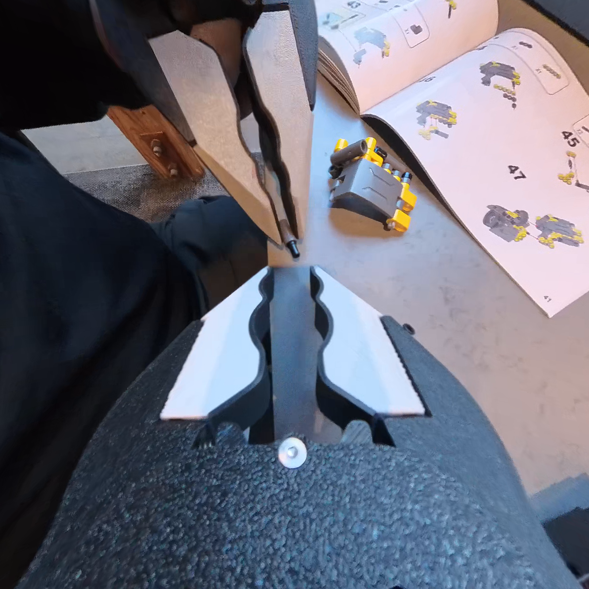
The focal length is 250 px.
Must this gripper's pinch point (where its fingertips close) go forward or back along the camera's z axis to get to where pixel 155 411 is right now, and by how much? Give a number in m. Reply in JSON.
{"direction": "back", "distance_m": 0.090}

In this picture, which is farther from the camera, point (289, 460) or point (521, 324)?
point (521, 324)

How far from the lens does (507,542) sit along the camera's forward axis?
0.133 ft

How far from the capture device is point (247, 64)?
0.373 ft

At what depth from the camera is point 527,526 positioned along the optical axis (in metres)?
0.045

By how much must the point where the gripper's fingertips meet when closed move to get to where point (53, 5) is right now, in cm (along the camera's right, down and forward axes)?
(-16.1, -17.9, 1.2)

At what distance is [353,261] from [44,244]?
0.184 meters

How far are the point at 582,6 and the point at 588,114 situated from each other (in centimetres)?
8.6

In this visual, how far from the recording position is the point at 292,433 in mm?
135

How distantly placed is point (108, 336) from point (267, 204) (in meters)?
0.127

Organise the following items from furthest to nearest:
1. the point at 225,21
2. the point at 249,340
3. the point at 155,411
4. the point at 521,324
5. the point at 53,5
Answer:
the point at 53,5, the point at 521,324, the point at 225,21, the point at 249,340, the point at 155,411

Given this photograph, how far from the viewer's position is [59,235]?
154mm

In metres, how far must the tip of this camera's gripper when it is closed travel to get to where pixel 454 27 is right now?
0.216

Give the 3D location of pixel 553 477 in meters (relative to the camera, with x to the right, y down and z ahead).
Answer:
(0.131, 0.093, 0.125)

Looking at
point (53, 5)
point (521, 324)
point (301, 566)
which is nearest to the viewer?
point (301, 566)

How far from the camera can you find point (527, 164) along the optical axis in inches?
6.41

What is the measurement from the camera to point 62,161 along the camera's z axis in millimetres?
1069

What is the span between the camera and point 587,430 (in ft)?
0.422

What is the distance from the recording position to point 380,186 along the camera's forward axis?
5.78 inches

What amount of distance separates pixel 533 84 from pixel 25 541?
412 millimetres

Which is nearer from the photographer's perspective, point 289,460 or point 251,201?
point 289,460

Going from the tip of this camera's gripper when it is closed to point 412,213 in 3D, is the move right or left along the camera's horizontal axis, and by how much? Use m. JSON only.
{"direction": "right", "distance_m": 0.079}

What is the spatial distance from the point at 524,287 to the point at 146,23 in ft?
0.753

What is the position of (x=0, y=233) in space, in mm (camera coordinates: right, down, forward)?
(-152, -31, 127)

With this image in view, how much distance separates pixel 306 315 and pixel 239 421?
91 mm

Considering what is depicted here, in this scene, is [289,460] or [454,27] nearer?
[289,460]

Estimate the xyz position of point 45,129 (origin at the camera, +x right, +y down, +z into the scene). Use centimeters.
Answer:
(-113.1, -74.8, 112.2)
